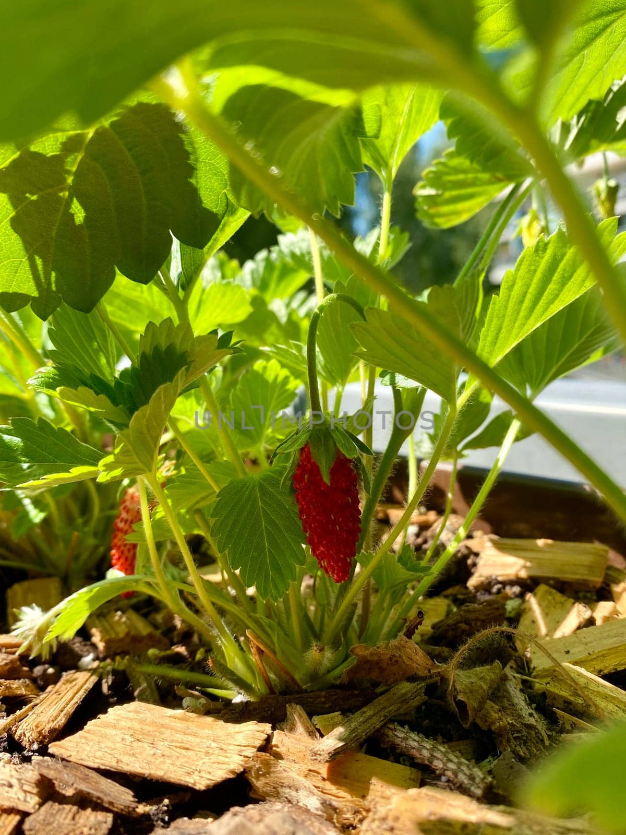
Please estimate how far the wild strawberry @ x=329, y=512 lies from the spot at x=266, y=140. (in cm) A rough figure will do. Just about 6 cm.
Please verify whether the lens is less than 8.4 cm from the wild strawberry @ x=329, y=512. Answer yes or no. no
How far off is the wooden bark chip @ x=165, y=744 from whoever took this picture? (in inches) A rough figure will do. It's roughly 6 in from the lens.
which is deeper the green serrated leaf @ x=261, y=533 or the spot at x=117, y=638 The farther one is the spot at x=117, y=638.
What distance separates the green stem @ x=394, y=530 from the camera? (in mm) 157 mm or so.
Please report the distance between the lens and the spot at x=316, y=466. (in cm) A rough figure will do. Depth: 15 cm.
